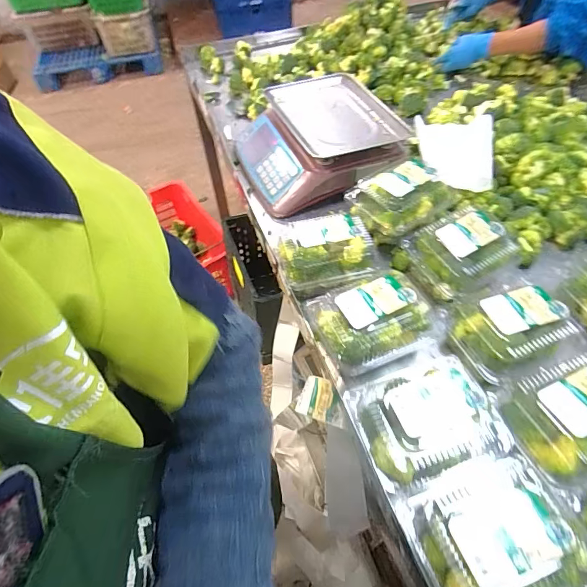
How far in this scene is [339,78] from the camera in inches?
40.60

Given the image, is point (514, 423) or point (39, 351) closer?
point (39, 351)

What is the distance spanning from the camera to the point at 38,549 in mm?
158

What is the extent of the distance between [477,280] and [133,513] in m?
0.612

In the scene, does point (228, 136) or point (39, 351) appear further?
point (228, 136)

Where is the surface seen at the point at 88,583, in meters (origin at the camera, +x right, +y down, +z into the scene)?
(-0.099, 0.140, 0.188)

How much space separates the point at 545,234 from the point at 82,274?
858 mm

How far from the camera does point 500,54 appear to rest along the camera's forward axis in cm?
123.4

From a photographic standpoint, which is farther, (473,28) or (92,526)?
(473,28)

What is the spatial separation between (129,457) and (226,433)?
9.5 cm

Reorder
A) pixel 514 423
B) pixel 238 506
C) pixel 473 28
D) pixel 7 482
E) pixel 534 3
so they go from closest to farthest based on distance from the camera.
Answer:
1. pixel 7 482
2. pixel 238 506
3. pixel 514 423
4. pixel 534 3
5. pixel 473 28

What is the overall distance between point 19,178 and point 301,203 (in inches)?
28.78

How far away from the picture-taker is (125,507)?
0.218 m

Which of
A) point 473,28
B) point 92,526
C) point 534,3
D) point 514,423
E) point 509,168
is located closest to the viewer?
point 92,526

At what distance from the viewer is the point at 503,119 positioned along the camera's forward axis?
0.940m

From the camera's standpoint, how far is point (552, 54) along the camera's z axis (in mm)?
1183

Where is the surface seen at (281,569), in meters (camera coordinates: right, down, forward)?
(-0.034, 0.786, 1.110)

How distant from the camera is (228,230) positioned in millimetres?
1340

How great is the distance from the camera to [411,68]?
1201 millimetres

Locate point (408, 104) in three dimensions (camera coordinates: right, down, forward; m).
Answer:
(0.338, -0.554, 1.146)

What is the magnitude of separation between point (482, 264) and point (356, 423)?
0.333 m

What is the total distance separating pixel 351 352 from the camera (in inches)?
21.86

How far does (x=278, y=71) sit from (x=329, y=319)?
99.0 cm
